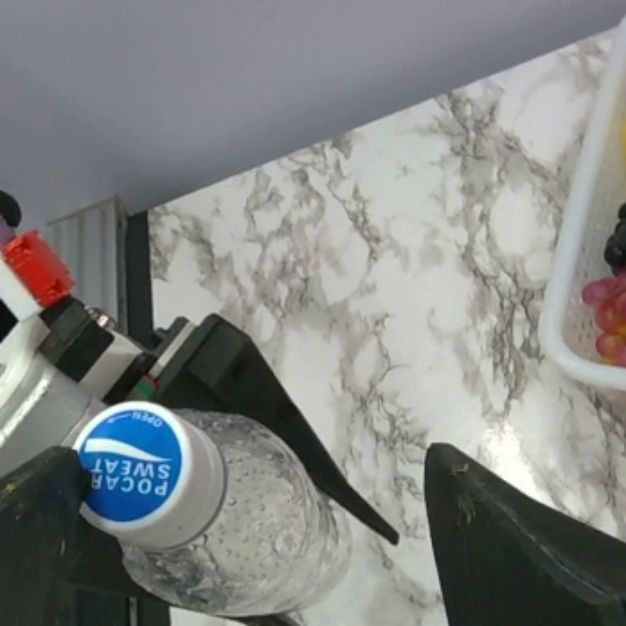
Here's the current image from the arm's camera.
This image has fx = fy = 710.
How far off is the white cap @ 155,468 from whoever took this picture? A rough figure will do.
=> About 15 centimetres.
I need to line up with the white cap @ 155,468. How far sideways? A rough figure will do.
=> 2 centimetres left.
